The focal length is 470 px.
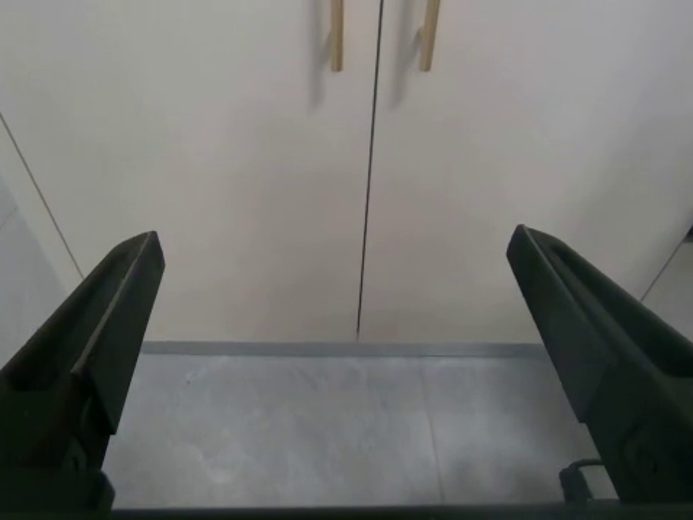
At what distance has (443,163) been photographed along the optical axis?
1.797 feet

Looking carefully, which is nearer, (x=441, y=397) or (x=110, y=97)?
(x=110, y=97)

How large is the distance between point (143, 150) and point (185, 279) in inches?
8.51

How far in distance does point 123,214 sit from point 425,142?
37.5cm

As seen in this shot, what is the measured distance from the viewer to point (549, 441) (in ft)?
2.655

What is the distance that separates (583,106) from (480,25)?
5.86 inches

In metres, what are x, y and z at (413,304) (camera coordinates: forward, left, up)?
(0.732, -0.099, -0.067)

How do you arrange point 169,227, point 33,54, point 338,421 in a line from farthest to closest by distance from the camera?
1. point 338,421
2. point 169,227
3. point 33,54

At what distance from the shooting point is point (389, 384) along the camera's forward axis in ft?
2.899

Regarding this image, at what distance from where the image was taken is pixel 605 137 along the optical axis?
53.5cm

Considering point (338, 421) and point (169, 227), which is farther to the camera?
point (338, 421)

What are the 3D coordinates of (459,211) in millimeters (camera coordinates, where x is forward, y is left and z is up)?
(601, -138, 60)

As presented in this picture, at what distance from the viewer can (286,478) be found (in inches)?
29.48

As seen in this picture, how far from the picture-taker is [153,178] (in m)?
0.535

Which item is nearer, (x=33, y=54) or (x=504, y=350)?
(x=33, y=54)

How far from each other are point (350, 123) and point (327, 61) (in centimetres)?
7.1

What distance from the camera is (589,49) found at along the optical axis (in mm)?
466

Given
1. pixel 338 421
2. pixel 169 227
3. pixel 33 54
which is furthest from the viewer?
pixel 338 421

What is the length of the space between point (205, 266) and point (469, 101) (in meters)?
0.395

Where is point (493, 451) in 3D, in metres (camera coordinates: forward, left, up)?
(0.794, -0.238, -0.314)

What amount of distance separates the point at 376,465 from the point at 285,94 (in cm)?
59.3

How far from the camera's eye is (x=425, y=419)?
83.3cm

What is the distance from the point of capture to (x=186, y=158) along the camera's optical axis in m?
0.519
